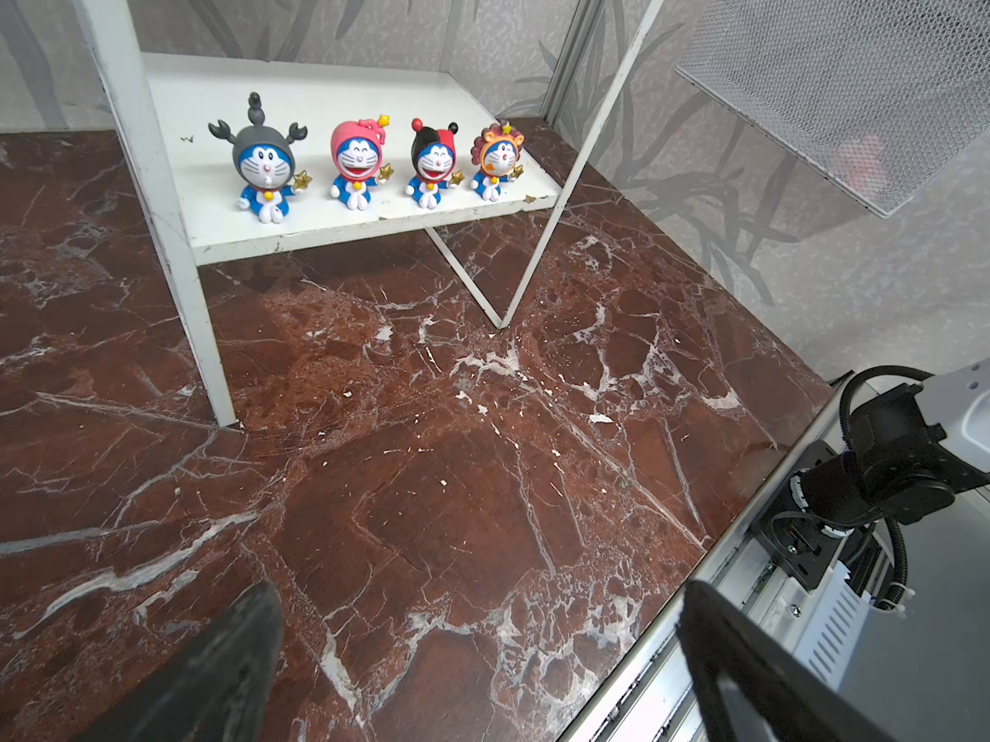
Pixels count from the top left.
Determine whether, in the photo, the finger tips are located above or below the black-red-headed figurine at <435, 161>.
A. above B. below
B

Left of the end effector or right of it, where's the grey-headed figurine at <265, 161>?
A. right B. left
B

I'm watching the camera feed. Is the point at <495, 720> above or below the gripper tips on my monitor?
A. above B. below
B

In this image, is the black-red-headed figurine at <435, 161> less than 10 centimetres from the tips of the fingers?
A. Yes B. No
B

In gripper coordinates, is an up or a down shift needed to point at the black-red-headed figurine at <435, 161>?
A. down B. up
B

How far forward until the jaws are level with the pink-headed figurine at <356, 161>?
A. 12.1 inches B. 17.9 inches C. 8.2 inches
C

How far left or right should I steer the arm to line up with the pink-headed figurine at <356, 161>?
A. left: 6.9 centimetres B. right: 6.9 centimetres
A

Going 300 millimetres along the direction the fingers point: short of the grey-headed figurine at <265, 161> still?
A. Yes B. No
B

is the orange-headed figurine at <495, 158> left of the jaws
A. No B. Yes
A

